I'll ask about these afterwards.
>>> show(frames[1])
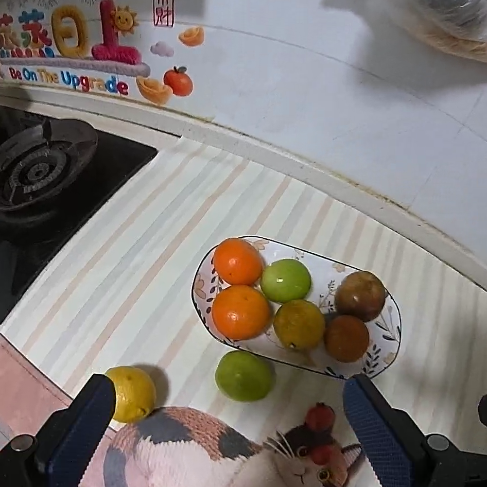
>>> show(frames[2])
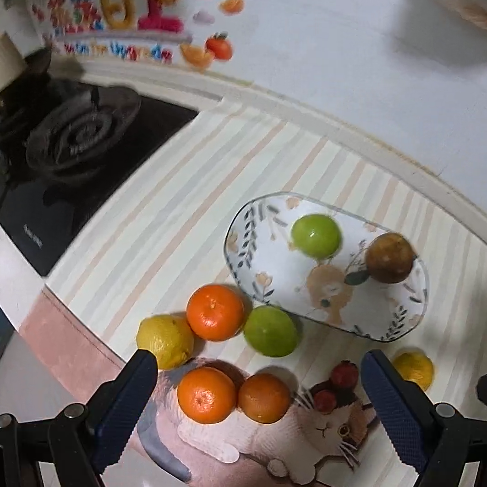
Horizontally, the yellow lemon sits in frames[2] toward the left.
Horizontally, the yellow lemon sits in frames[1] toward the left.
